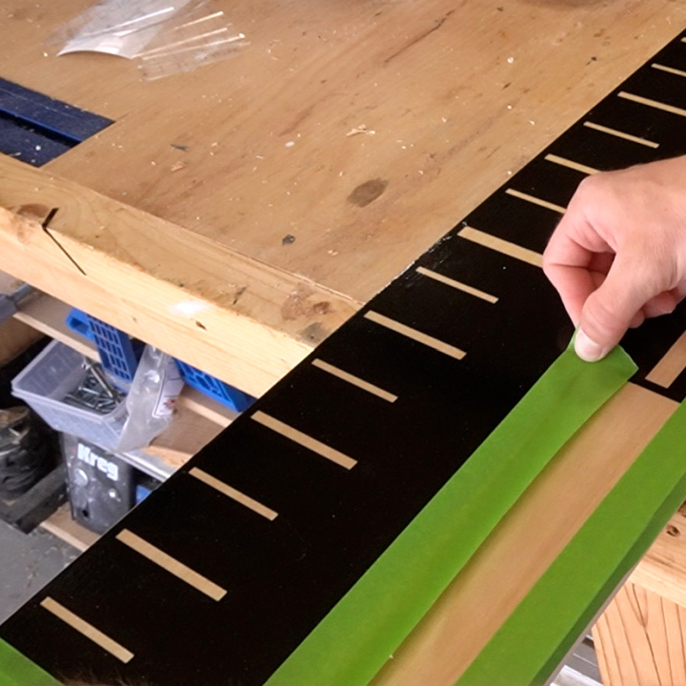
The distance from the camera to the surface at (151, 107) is 1.155 m.
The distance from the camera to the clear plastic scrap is 1.256 m.
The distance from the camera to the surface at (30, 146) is 1.130 m.
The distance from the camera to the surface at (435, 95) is 1.122 m.
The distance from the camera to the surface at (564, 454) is 0.867 m.
